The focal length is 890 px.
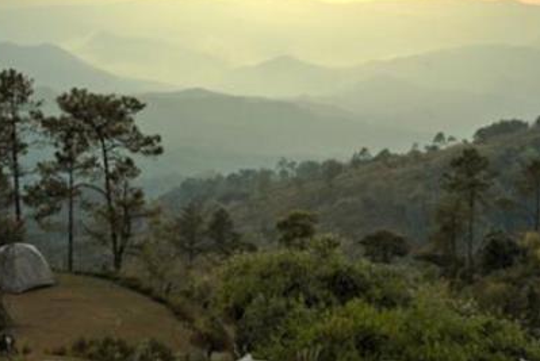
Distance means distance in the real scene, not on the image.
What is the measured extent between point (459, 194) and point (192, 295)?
29020 mm

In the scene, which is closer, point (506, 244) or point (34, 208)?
point (34, 208)

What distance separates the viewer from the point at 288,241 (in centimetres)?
5026

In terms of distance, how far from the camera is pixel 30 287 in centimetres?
3685

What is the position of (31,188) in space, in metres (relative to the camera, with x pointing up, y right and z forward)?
(-0.42, -12.11, 45.62)

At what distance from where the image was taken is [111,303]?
35.9 m

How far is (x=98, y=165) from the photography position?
151 feet

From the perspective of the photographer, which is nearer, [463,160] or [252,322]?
[252,322]

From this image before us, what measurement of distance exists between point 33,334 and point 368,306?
11.7 m

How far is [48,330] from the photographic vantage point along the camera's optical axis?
3093cm

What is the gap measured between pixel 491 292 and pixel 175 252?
2327 cm

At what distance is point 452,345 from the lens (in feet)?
78.9

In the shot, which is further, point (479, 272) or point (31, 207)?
point (479, 272)

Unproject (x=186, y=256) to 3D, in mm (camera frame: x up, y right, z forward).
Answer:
(-5463, -6027, 64177)

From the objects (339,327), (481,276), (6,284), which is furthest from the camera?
(481,276)

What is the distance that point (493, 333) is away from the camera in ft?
83.9

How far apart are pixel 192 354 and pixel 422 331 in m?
6.40

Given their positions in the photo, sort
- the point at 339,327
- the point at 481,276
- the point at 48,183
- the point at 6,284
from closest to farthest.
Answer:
the point at 339,327 < the point at 6,284 < the point at 48,183 < the point at 481,276

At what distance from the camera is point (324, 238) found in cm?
3151

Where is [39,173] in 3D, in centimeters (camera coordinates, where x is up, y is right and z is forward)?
(34, -1171, 4567)

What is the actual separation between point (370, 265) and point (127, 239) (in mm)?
21084

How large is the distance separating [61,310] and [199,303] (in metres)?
5.52

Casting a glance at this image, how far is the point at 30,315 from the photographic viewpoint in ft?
108
